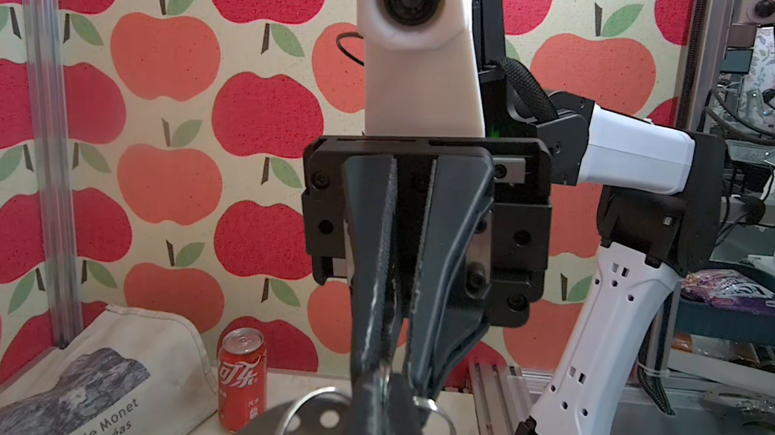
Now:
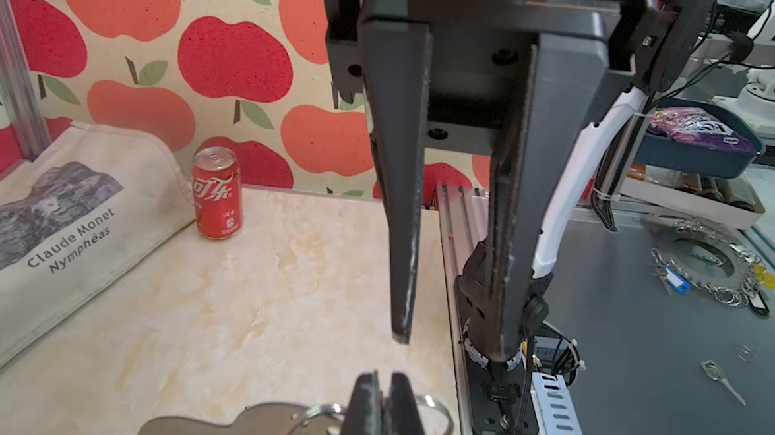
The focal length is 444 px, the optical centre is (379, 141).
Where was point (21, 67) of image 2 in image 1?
[69, 253]
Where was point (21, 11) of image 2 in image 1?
[81, 203]
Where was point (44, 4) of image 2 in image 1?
[102, 196]
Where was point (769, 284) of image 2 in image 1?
out of view
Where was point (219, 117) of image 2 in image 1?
[247, 296]
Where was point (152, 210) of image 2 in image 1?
[175, 400]
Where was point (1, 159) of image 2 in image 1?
[33, 347]
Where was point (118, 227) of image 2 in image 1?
[139, 421]
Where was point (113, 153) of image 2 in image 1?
[143, 337]
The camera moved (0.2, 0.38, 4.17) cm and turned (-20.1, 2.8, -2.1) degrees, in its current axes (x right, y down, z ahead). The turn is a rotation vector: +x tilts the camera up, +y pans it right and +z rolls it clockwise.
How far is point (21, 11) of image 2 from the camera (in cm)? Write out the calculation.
In image 1: (81, 203)
Lens distortion: small, but non-square pixels can throw off triangulation
Estimated depth: about 70.4 cm
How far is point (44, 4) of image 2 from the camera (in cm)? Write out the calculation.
In image 1: (102, 196)
Lens distortion: small, but non-square pixels can throw off triangulation
Estimated depth: about 69.7 cm
